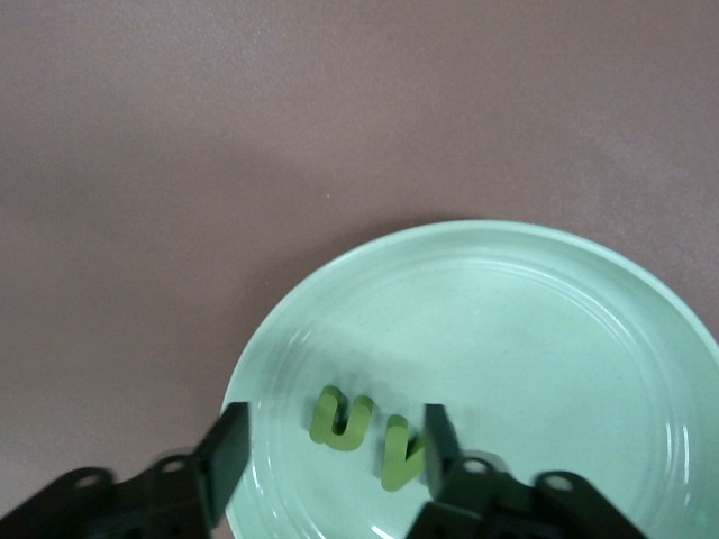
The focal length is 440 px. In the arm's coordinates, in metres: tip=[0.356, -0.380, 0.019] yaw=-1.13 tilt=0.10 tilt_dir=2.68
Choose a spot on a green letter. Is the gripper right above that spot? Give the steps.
Green letter: pixel (345, 437)
Going straight down, the gripper lands at: (341, 417)
Offset right in the picture: about 0.002 m
Offset up in the picture: about -0.008 m
Picture right, in the arm's axes = (cos(yaw), sin(yaw)) = (cos(-1.13), sin(-1.13)) = (0.427, -0.904)
Picture up, in the arm's axes = (-sin(yaw), cos(yaw)) = (0.904, 0.427)
Move = offset right * picture right + offset up * picture up = 0.002 * (0.427, -0.904) + (-0.008) * (0.904, 0.427) = (-0.006, -0.005) m
Goal = tip + move = (0.356, -0.380) + (-0.006, -0.005) = (0.350, -0.385) m
Length of the move = sqrt((-0.006)^2 + (-0.005)^2) = 0.008 m
Lined up (within 0.02 m)? 0.008 < 0.02, so yes
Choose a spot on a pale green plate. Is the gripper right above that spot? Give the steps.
Pale green plate: pixel (565, 362)
Going straight down, the gripper lands at: (341, 417)
Offset right in the picture: about 0.091 m
Offset up in the picture: about 0.024 m
Picture right, in the arm's axes = (cos(yaw), sin(yaw)) = (cos(-1.13), sin(-1.13)) = (0.427, -0.904)
Picture up, in the arm's axes = (-sin(yaw), cos(yaw)) = (0.904, 0.427)
Move = offset right * picture right + offset up * picture up = 0.091 * (0.427, -0.904) + 0.024 * (0.904, 0.427) = (0.061, -0.072) m
Goal = tip + move = (0.356, -0.380) + (0.061, -0.072) = (0.417, -0.452) m
Length of the move = sqrt(0.061^2 + (-0.072)^2) = 0.094 m
Lined up (within 0.02 m)? 0.094 >= 0.02, so no
